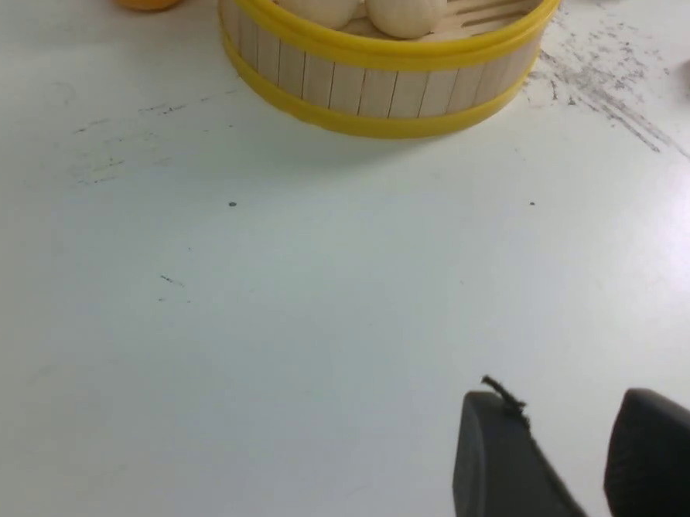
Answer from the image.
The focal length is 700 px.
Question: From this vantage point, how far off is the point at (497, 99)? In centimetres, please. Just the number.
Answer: 44.2

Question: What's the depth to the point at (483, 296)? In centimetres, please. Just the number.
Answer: 38.0

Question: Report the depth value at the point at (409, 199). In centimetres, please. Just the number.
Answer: 41.2

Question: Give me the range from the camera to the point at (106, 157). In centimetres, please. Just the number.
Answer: 40.7

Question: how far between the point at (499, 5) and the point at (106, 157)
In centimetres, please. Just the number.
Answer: 27.5

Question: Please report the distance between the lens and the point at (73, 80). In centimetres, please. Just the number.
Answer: 44.0

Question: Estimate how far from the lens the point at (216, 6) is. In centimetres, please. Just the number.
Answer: 49.6

